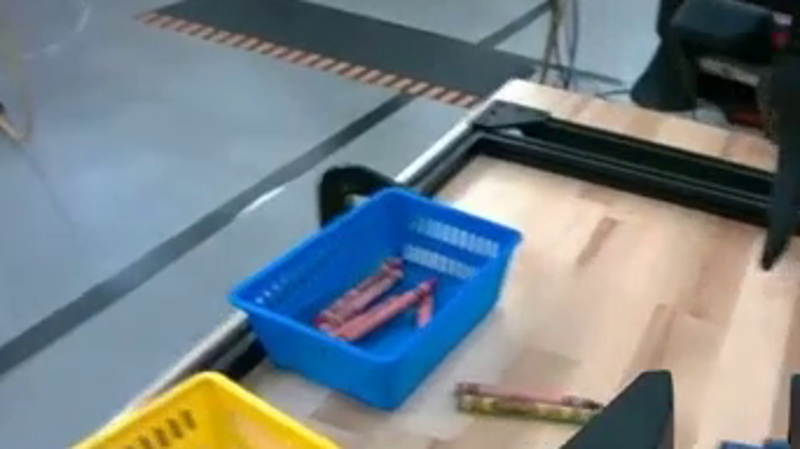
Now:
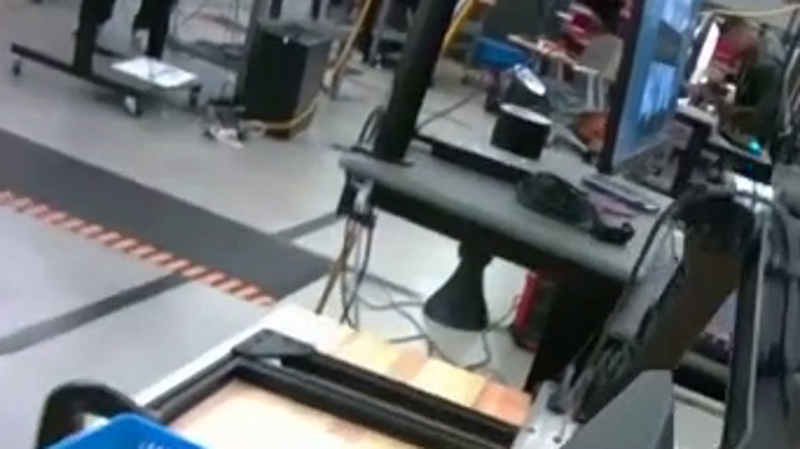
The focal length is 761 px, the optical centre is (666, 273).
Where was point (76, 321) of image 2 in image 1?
[333, 146]
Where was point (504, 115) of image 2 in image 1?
out of view
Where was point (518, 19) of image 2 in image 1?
out of view
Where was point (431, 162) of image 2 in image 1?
out of view
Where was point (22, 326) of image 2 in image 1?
[293, 156]
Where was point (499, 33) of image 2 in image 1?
out of view
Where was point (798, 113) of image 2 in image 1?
out of view
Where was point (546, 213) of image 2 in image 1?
out of view
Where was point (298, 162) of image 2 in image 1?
out of view
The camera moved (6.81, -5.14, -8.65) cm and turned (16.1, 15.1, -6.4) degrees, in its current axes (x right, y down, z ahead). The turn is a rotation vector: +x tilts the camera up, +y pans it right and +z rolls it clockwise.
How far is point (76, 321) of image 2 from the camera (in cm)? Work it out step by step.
Match in image 1: (333, 146)
Lens distortion: too large to triangulate
Depth ≈ 211.1 cm
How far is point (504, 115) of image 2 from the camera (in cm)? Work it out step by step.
Match in image 1: out of view, so can't triangulate
Depth ≈ 142.4 cm
